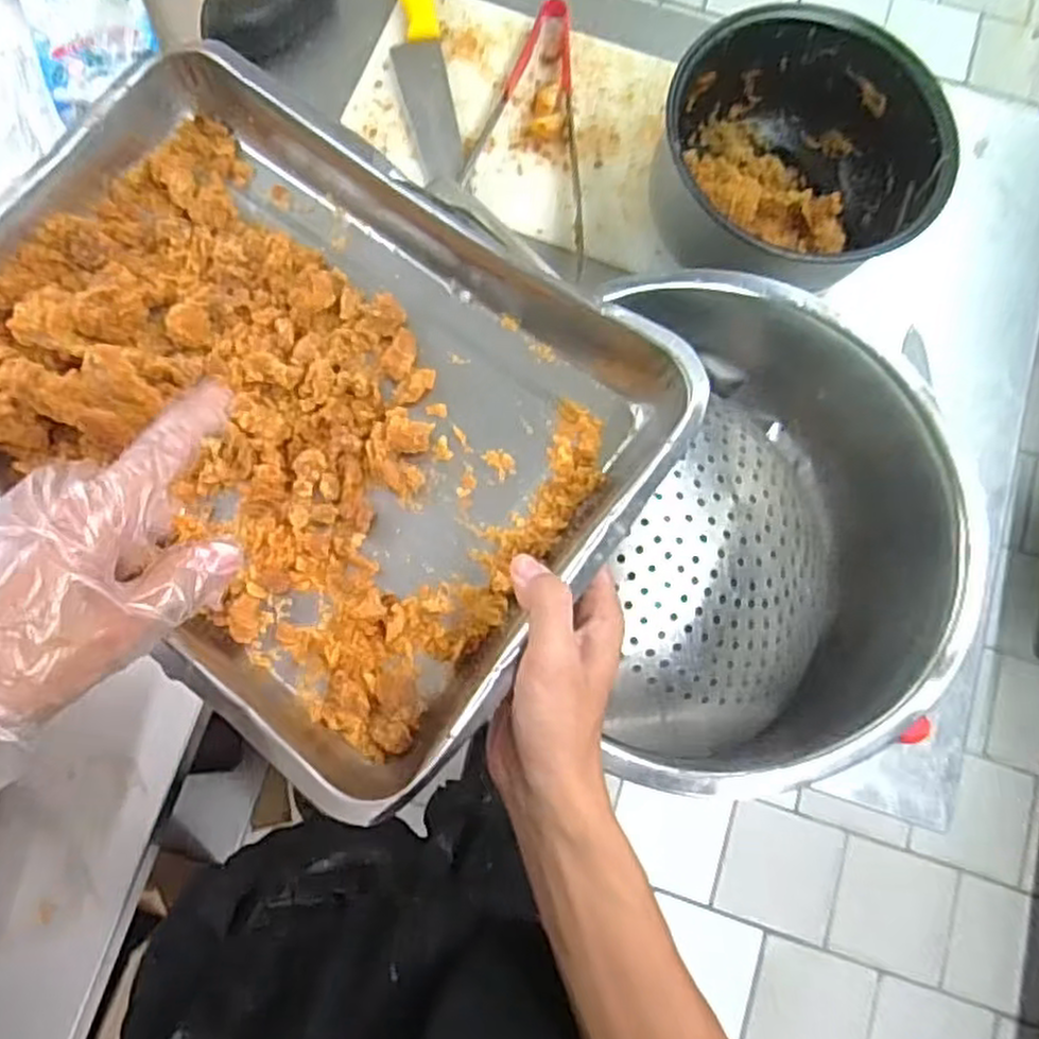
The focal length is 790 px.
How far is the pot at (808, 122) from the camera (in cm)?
70.3
